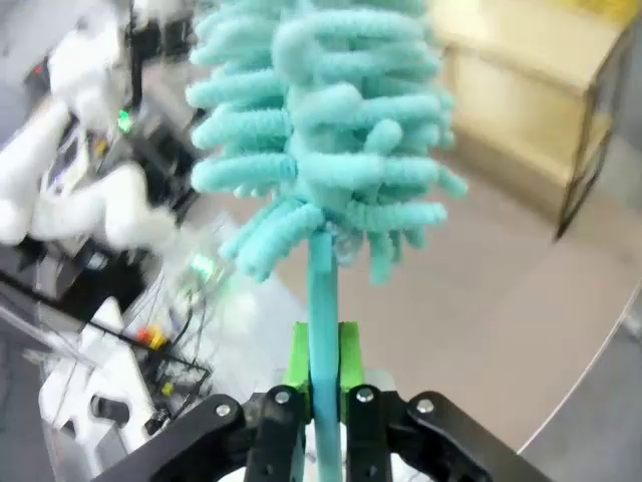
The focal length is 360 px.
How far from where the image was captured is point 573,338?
50.2 cm

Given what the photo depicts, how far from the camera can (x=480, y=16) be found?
0.444 meters

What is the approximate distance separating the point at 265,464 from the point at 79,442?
1.241 metres

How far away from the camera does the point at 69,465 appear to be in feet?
2.288

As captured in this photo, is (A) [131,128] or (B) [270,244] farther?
(A) [131,128]

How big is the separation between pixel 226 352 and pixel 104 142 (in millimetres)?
1883

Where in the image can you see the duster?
[321, 111]

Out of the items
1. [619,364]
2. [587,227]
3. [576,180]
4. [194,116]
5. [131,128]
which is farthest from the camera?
[194,116]

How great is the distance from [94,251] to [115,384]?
4.768 feet

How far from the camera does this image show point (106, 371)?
0.973 meters

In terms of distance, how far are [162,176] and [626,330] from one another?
9.680 ft

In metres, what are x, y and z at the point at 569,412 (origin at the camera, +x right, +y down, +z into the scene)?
(1.010, 0.664, 1.121)

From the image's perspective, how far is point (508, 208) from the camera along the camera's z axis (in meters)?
0.659

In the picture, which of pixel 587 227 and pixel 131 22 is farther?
pixel 587 227

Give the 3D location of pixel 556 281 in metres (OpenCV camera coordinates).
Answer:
(0.426, 0.059, 0.558)

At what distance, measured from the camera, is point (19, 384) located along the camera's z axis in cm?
254.7

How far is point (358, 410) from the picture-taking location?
0.094 m

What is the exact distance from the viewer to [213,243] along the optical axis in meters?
1.159
